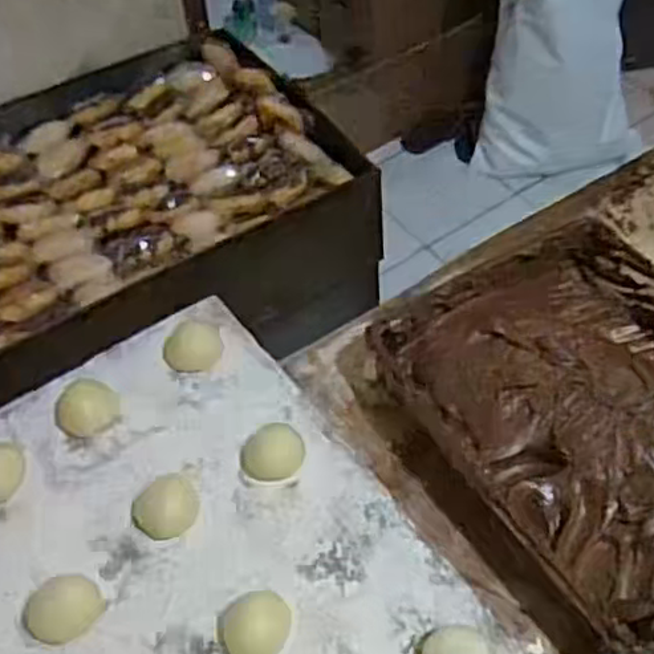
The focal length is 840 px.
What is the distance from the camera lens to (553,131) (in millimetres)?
2151

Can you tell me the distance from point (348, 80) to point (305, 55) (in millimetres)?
321

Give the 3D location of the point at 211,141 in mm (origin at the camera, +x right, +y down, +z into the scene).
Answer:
(-196, -318, 1475)

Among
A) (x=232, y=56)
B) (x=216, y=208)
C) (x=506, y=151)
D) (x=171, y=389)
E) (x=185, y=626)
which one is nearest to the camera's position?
(x=185, y=626)

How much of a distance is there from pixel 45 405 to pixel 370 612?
36.1 centimetres

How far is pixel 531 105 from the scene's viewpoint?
7.132ft

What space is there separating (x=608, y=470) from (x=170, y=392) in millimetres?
408

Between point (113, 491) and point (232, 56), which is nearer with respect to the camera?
point (113, 491)

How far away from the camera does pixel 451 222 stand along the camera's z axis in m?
2.392

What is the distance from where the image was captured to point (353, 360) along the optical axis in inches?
32.29

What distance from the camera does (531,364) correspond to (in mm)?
752

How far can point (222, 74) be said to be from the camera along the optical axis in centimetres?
154.7

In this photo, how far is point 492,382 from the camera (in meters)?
0.757

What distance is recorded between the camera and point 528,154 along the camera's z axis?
2.219 m

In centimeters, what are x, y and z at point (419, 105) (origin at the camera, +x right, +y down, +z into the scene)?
(26.7, -62.9, 239.1)

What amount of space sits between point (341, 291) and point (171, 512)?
79.7 cm

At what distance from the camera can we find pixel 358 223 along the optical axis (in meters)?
1.448

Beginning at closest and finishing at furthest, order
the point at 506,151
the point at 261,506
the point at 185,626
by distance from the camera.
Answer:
the point at 185,626, the point at 261,506, the point at 506,151

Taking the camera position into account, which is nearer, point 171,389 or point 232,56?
point 171,389

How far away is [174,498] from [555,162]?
5.768 feet

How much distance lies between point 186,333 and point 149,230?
1.826 ft

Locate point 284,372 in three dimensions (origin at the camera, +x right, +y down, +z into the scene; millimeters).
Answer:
(-40, 44, 818)

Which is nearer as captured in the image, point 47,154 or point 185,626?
point 185,626
